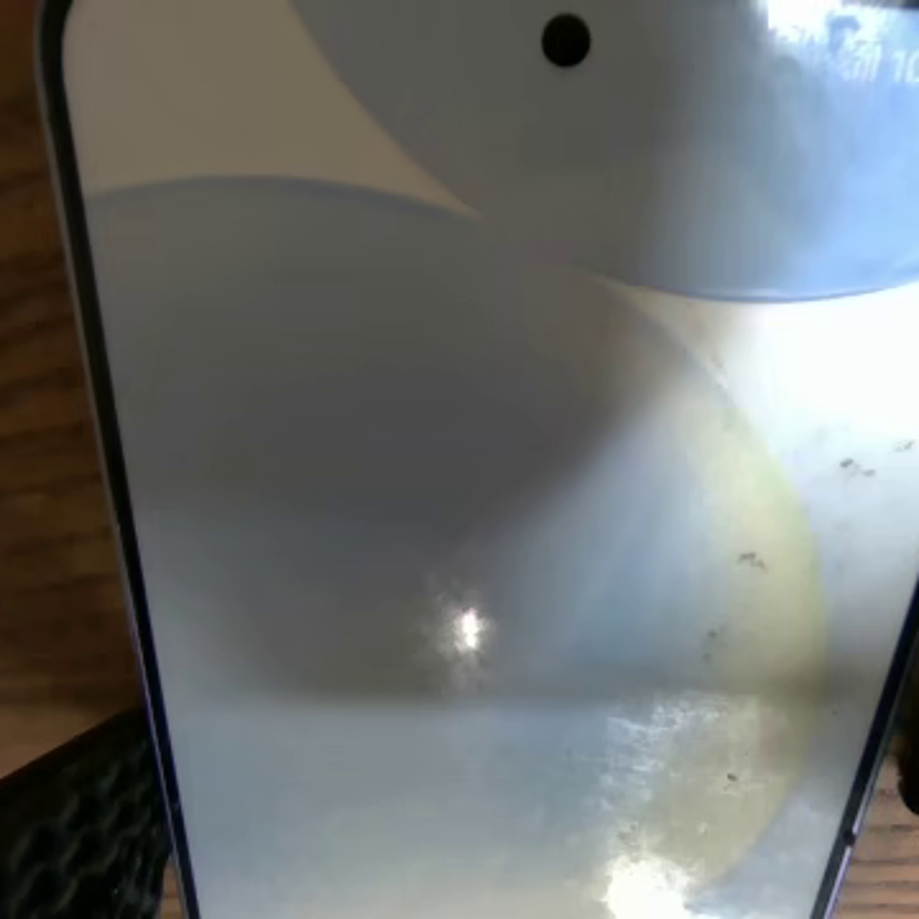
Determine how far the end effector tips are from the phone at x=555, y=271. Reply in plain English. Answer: The distance from the fingertips to the phone at x=555, y=271 is 5.6 centimetres.
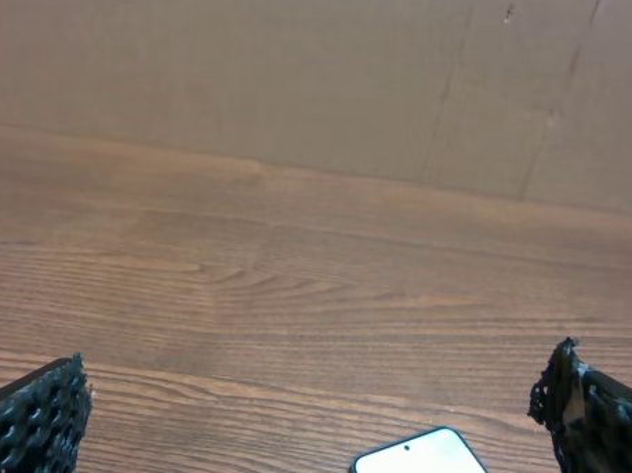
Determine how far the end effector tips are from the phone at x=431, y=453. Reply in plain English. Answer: The distance from the fingertips to the phone at x=431, y=453 is 20.9 centimetres.
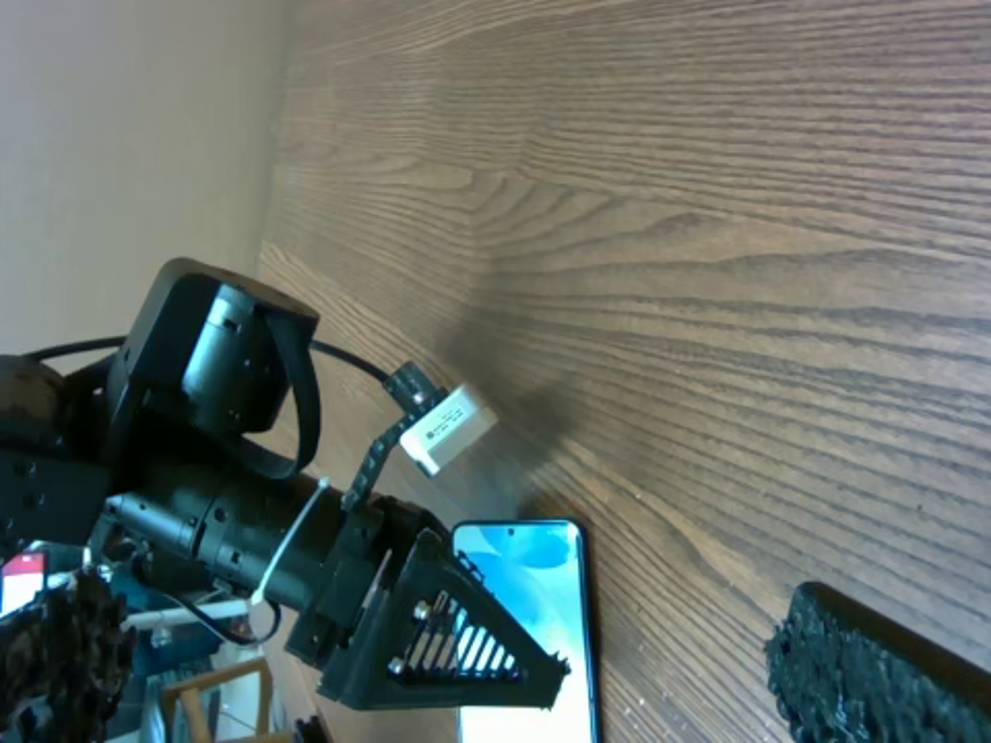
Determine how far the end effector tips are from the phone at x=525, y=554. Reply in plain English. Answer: The distance from the fingertips to the phone at x=525, y=554 is 24.2 centimetres.
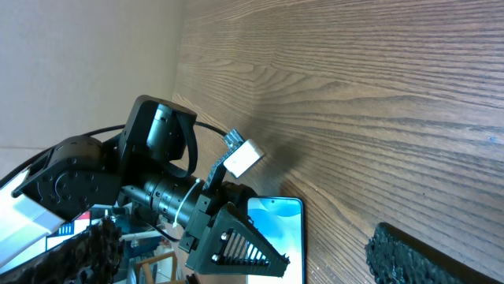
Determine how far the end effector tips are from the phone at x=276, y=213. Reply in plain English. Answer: The distance from the fingertips to the phone at x=276, y=213 is 23.3 centimetres.
